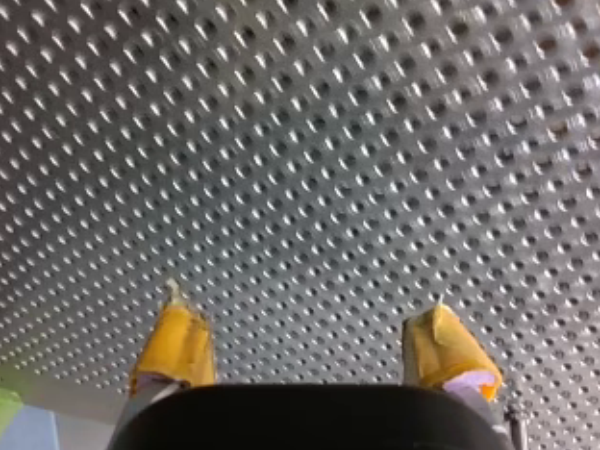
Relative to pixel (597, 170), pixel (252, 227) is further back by 72 millimetres.
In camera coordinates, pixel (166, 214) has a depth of 380 millimetres.
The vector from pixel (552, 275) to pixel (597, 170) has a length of 77 millimetres.
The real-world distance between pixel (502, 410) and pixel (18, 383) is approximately 446 millimetres.
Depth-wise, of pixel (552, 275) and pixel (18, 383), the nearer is pixel (552, 275).
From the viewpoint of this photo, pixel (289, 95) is 307 millimetres away.
